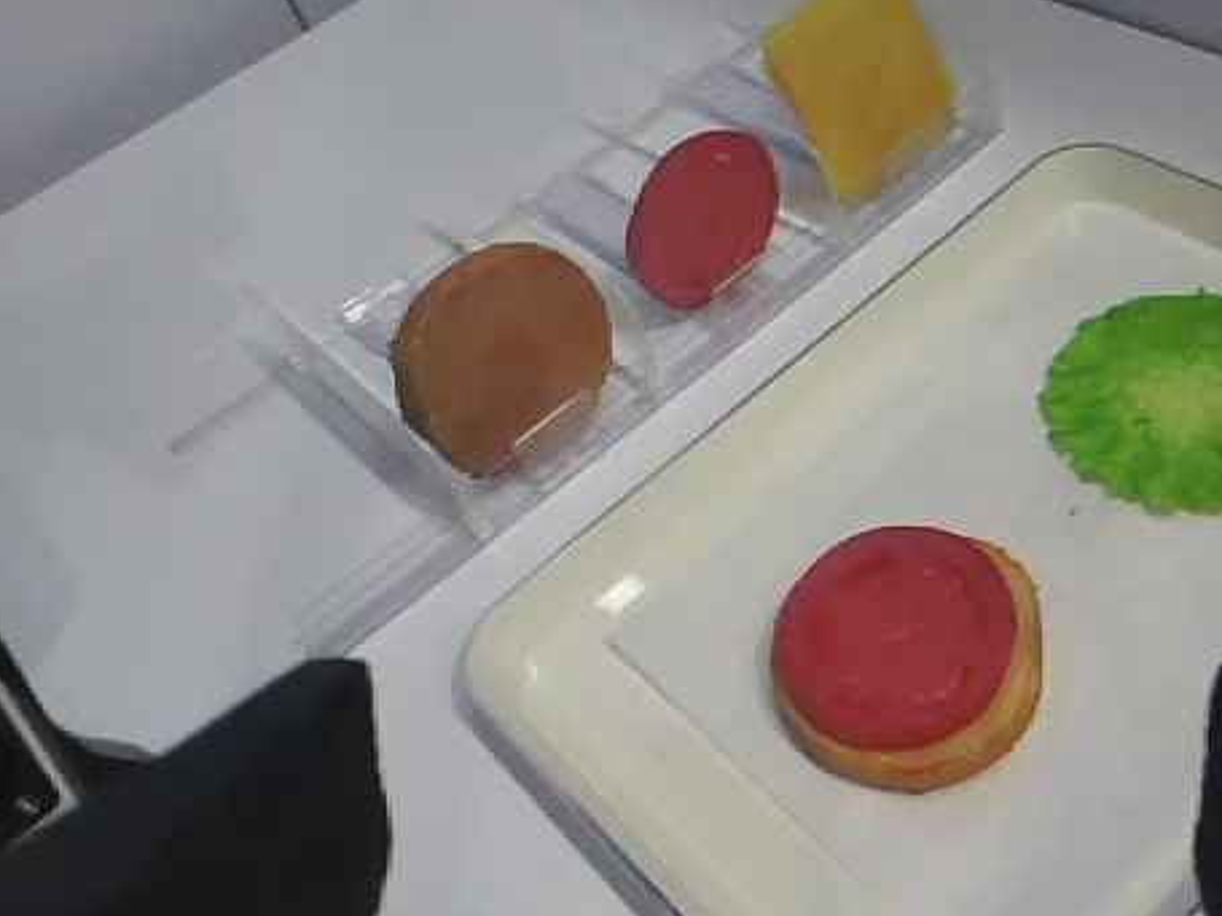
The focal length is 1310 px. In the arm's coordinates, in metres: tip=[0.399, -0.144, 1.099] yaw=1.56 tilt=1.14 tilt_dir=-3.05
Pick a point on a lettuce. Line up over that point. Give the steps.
Lettuce: at (1191, 401)
Spot straight below the gripper: below the picture
Offset right in the picture ~ 0.093 m
Offset up in the picture ~ 0.306 m
Picture right, in the arm's axes = (cos(yaw), sin(yaw)) = (cos(1.56), sin(1.56)) = (0.011, 1.000)
Picture up, in the arm's axes = (-sin(yaw), cos(yaw)) = (-1.000, 0.011)
Move = offset right * picture right + offset up * picture up = 0.093 * (0.011, 1.000) + 0.306 * (-1.000, 0.011) = (-0.305, 0.096) m
Target = tip + move = (0.399, -0.144) + (-0.305, 0.096) = (0.094, -0.048) m
Distance to move = sqrt((-0.305)**2 + 0.096**2) = 0.320 m
Lined up already (within 0.02 m)? 0.320 >= 0.02, so no
